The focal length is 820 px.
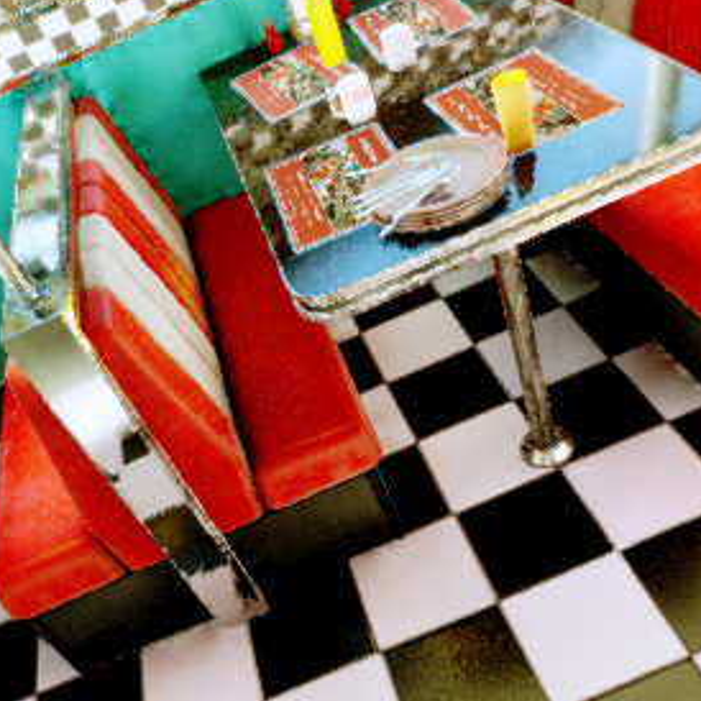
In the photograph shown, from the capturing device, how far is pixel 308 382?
2.25 metres

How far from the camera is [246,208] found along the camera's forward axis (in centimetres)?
317

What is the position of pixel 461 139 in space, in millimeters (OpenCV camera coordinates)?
(244, -451, 1884)

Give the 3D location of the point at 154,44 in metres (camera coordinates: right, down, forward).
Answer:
(-0.68, -1.04, 3.00)

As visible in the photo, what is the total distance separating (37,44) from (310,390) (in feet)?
5.31

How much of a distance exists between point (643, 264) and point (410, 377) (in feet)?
2.77

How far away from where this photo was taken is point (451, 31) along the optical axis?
2.57 meters

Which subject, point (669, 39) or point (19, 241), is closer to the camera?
point (19, 241)

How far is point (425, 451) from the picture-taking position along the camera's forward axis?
256 centimetres

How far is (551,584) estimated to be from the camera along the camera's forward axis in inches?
80.9

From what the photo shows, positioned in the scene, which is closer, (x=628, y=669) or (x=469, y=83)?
(x=628, y=669)

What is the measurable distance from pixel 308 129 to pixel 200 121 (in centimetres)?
94

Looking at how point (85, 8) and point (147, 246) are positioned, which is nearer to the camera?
point (147, 246)

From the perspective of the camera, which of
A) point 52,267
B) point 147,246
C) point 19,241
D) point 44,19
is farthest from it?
point 44,19

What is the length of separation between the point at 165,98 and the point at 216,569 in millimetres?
1806

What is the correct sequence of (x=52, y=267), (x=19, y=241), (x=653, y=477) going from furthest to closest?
1. (x=653, y=477)
2. (x=19, y=241)
3. (x=52, y=267)

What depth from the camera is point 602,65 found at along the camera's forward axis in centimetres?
209

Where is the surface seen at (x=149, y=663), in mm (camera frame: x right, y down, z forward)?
(-578, 906, 2246)

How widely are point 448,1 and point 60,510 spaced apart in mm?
1974

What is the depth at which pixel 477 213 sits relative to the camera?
1732 mm

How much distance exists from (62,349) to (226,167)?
178 centimetres

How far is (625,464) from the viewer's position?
7.49 ft

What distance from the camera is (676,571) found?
1.98 m
